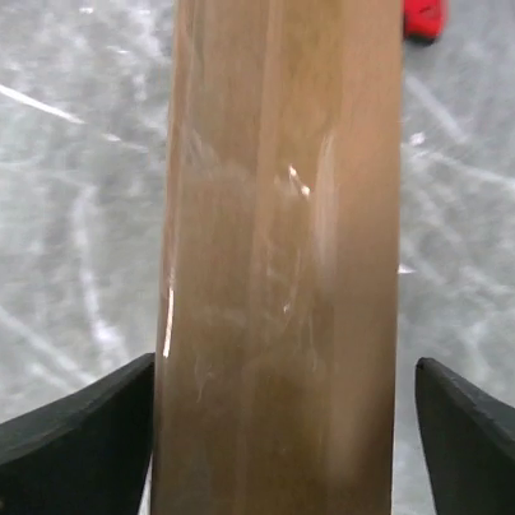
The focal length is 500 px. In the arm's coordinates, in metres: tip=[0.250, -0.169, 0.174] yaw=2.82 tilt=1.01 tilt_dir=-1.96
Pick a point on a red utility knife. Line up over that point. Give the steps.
Red utility knife: at (425, 24)
Where the gripper would land: (292, 368)
Gap right in the image ≈ 0.090 m
Gap up in the image ≈ 0.218 m
Image right, in the arm's axes = (cos(yaw), sin(yaw)) = (cos(2.82), sin(2.82)) = (-0.949, 0.316)
Image up, in the arm's axes = (-sin(yaw), cos(yaw)) = (-0.316, -0.949)
Move = gap right * image right + gap up * image up = 0.090 * (-0.949, 0.316) + 0.218 * (-0.316, -0.949) = (-0.154, -0.178) m
Target = tip + move = (0.250, -0.169) + (-0.154, -0.178) = (0.096, -0.347) m
Length of the move = sqrt((-0.154)^2 + (-0.178)^2) = 0.235 m
Lined up to begin with (within 0.02 m)? 0.235 >= 0.02, so no
